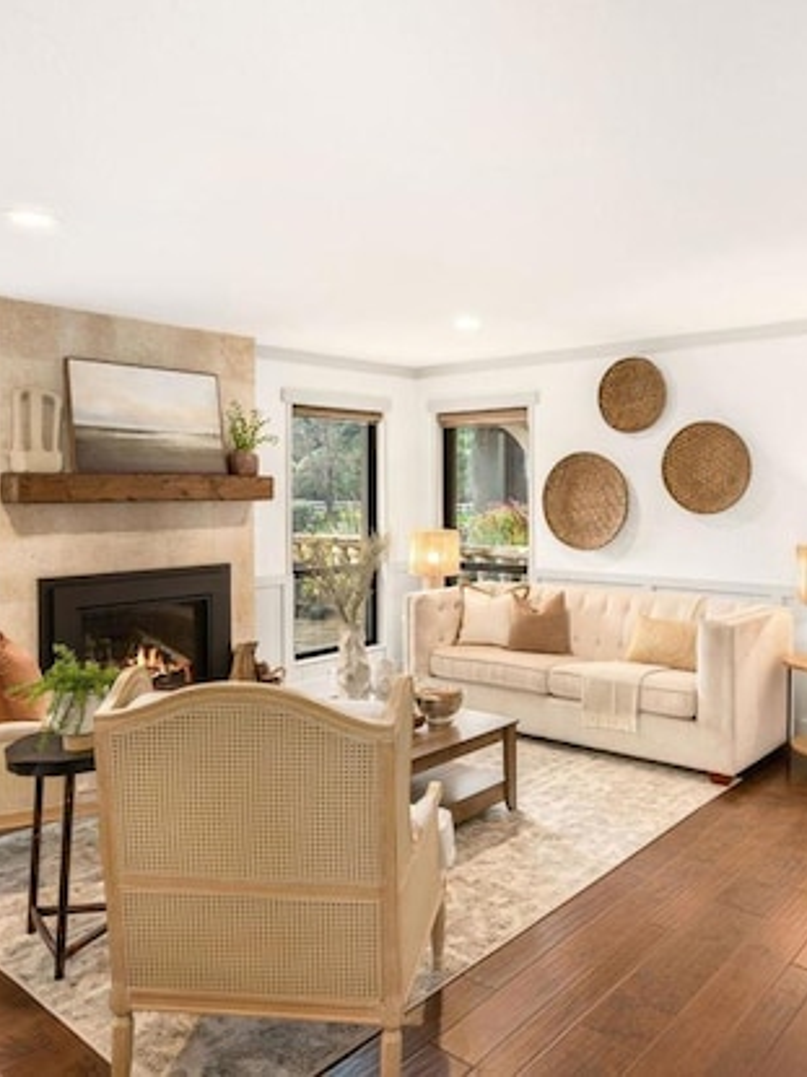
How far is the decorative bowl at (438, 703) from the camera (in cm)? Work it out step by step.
Edges: (415, 703), (462, 703)
Physical size ≈ 21.6 cm
Size in pixels = 462 - 415 = 47 px
Focal length ≈ 850 px
Depth = focal length × physical size / size in pixels = 850 × 21.6 / 47 = 390.6 cm
